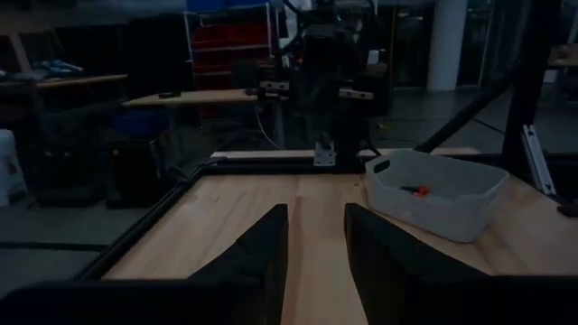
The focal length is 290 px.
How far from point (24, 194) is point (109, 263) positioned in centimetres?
323.0

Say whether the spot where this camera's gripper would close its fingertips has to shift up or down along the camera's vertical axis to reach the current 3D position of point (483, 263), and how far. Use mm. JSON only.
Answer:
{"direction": "down", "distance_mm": 112}

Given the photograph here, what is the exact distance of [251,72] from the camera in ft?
11.706

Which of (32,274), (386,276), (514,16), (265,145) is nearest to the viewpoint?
(386,276)

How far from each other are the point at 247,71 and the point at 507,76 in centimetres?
327.2

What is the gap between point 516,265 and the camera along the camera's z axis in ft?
1.241

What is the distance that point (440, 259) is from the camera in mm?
64

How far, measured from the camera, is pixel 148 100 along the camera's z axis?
303.3 centimetres

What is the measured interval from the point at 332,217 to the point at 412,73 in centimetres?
510.6

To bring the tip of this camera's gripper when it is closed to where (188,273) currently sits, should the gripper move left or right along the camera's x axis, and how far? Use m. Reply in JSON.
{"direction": "left", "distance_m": 0.151}

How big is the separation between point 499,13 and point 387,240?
5927 millimetres

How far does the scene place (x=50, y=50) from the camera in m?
4.032

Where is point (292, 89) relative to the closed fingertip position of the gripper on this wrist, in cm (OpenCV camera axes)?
(-0.8, -13.1, 32.4)

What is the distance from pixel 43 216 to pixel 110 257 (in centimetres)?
264.4

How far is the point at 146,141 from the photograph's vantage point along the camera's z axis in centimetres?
238.5

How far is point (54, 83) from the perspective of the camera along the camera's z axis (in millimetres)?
2948

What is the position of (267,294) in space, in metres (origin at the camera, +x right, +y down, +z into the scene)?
(-0.005, 0.028, 0.064)

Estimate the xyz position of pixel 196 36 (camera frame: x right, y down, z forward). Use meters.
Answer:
(-1.244, -1.693, 3.827)

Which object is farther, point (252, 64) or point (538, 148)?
point (252, 64)

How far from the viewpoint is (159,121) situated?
321.2cm

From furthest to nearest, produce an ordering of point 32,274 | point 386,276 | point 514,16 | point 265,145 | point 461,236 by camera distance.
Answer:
point 514,16 > point 265,145 > point 32,274 > point 461,236 > point 386,276

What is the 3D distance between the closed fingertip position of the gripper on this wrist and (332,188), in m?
0.530

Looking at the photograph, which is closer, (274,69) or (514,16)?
(274,69)

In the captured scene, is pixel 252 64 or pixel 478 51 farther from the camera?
pixel 478 51

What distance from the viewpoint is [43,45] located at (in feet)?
13.105

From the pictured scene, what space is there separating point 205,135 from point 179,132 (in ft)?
1.843

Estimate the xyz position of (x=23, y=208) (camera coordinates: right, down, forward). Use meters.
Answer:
(-2.353, 0.378, 2.541)
